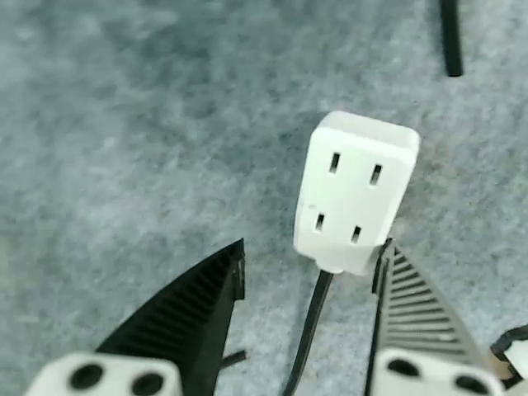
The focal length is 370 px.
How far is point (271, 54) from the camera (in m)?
0.11
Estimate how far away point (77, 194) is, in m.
0.13
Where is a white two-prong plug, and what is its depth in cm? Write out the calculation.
Position in the image: (360, 157)
Edge pixels: (302, 183), (398, 207)
Apparent size = √((398 - 302)² + (207 - 183)²) = 99 px
Physical size ≈ 3.0 cm
Depth = focal length × physical size / apparent size = 370 × 3.0 / 99 = 11.2 cm
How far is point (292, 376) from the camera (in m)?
0.19
